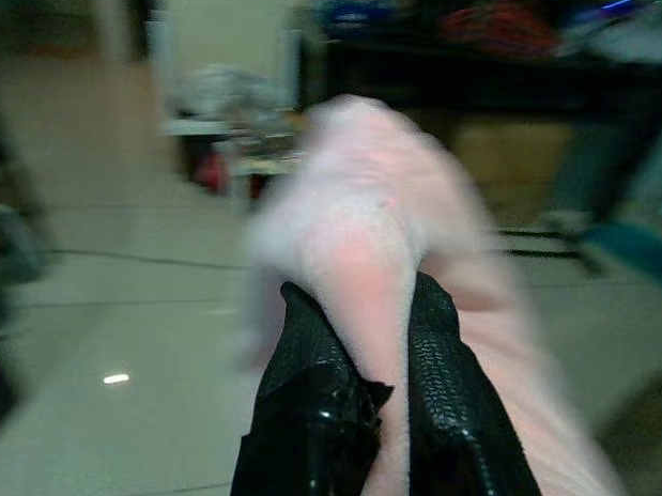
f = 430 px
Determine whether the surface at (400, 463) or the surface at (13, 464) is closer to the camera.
The surface at (400, 463) is nearer the lens.
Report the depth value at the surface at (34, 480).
I'd say 89.4 centimeters.
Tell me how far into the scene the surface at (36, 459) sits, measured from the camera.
That's 91.8 centimeters.
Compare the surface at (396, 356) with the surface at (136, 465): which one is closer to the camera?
I'd say the surface at (396, 356).
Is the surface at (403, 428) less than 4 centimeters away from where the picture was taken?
Nope.
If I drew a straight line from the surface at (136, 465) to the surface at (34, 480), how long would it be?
Around 19.5 centimeters, point to point.
